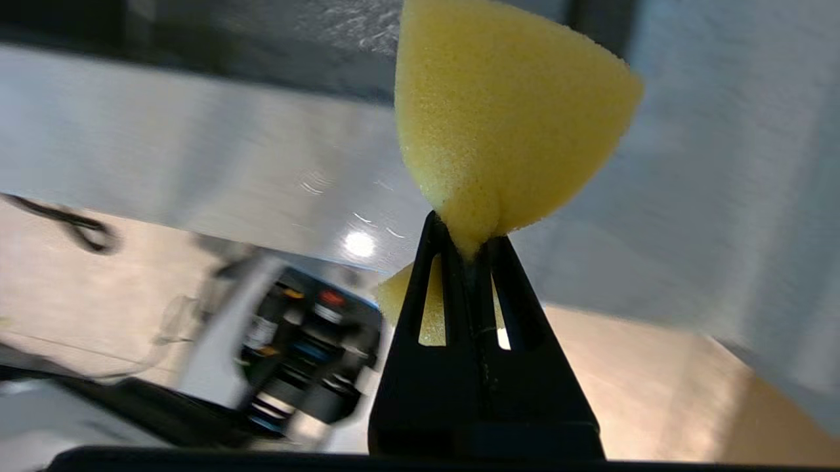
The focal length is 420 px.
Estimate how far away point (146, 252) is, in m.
1.299
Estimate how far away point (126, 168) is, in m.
0.283
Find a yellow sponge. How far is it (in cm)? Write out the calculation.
Pixel: (517, 97)
Endpoints: (402, 154), (586, 38)
Span in pixels = √((586 - 402)² + (154 - 38)²) = 218 px
True span ≈ 5.2 cm
Distance from the camera = focal length · true span / span in pixels = 420 · 5.2 / 218 = 10.0 cm
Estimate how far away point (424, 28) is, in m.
0.096
